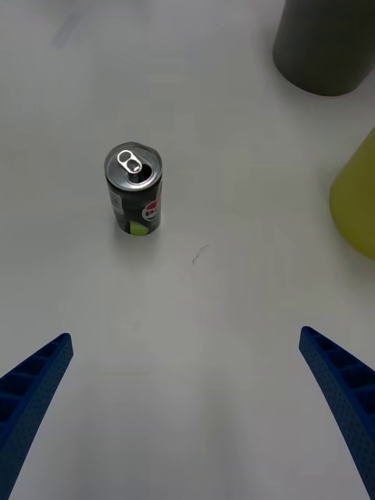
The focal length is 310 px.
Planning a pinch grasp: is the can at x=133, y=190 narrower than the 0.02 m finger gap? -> No.
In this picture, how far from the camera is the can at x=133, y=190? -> 0.265 m.
